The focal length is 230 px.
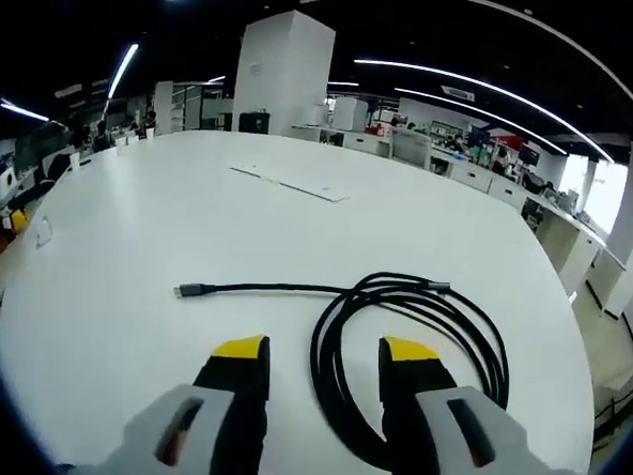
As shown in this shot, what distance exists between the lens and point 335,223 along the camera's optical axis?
0.306 metres

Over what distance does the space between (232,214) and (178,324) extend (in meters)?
0.189

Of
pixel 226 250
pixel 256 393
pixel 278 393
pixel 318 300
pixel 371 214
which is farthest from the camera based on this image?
pixel 371 214

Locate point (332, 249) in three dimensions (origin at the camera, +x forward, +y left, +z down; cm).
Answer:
(24.8, -1.7, 1.4)

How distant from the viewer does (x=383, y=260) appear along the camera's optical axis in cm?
23.9

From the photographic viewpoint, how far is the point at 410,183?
575 mm

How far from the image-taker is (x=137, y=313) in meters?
0.134

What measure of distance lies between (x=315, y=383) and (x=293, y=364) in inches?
0.81

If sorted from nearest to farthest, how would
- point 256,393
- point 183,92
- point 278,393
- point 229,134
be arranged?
point 256,393 → point 278,393 → point 229,134 → point 183,92

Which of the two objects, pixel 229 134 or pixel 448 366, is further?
pixel 229 134

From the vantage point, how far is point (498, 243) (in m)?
0.321

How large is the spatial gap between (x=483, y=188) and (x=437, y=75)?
3.944 metres

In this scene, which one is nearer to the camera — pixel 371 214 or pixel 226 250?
pixel 226 250

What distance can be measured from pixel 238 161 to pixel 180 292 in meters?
0.502

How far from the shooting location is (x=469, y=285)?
21.3 cm

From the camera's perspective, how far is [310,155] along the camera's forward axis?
72.6 cm

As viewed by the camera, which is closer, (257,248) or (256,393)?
(256,393)

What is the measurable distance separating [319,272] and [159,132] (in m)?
7.920

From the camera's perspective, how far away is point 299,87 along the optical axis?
2773 millimetres

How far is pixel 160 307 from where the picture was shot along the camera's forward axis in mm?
147

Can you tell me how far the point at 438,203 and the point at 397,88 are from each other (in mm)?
6120

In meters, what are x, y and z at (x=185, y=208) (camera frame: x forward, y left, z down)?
(0.303, 0.201, -0.046)

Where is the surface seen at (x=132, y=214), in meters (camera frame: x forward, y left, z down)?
(0.272, 0.298, -0.039)
